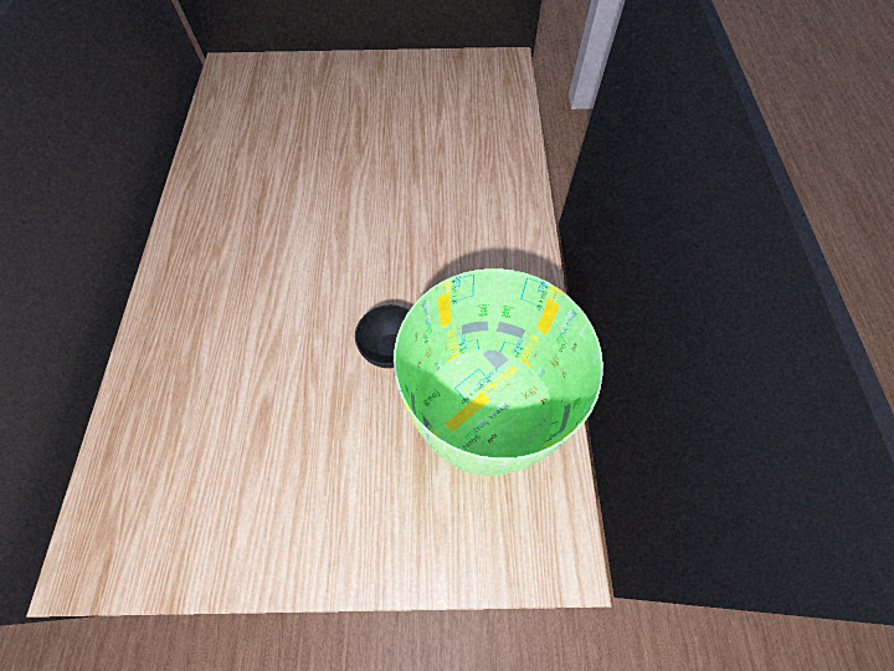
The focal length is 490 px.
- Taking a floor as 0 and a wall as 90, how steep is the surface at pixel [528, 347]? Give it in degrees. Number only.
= 81
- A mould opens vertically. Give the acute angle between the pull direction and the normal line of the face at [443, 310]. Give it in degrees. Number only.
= 86
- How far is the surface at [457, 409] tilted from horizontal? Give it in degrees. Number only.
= 0
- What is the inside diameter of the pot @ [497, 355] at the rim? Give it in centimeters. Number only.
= 25
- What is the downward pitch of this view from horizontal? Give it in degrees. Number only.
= 63
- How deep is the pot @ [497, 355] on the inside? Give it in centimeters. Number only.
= 20
